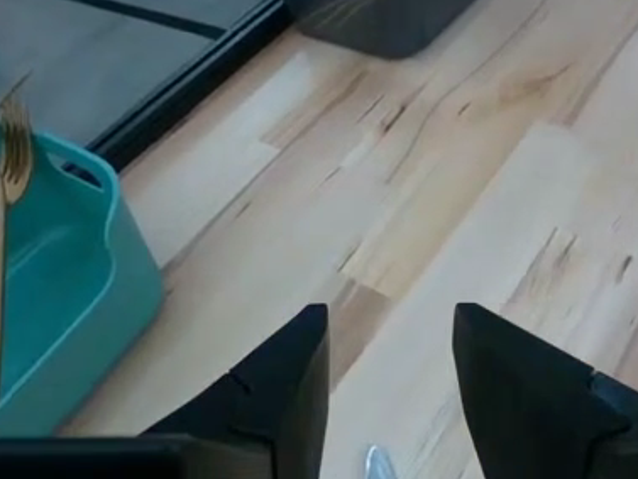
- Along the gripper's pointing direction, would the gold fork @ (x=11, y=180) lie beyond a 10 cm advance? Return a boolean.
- true
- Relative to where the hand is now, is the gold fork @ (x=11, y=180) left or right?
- Left!
